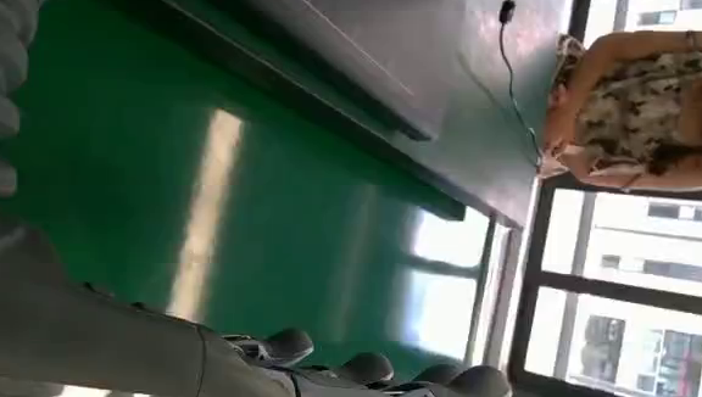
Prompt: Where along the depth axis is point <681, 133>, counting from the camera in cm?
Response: 98.7

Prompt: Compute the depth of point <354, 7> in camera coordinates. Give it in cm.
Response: 34.4

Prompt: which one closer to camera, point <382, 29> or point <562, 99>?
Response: point <382, 29>

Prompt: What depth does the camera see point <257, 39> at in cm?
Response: 32.6

